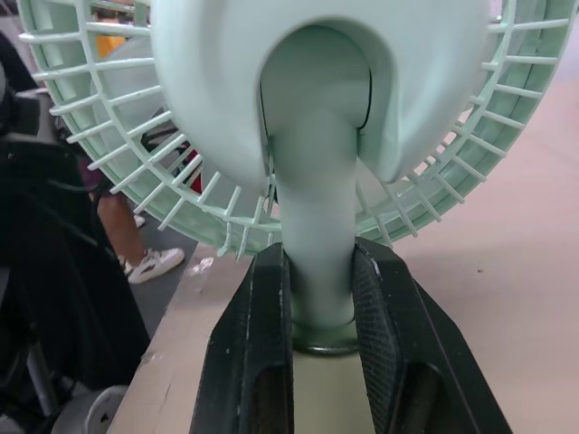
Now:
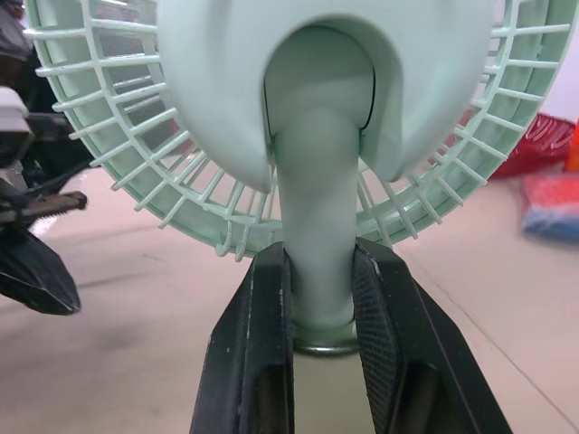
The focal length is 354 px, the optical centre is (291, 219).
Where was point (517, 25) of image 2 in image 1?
moved
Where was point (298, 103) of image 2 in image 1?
moved
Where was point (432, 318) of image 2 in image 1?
on the gripper
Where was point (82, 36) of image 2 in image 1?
moved
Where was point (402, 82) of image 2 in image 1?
moved
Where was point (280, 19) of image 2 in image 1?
moved
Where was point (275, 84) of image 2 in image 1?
moved
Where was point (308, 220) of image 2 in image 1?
moved
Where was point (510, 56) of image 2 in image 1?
moved
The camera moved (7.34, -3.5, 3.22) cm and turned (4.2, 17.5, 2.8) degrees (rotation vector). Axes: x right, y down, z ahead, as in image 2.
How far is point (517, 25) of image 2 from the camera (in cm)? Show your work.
In image 1: it moved, so can't triangulate
Depth ≈ 9.4 cm
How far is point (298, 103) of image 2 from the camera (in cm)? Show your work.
In image 1: it moved, so can't triangulate
Depth ≈ 6.6 cm
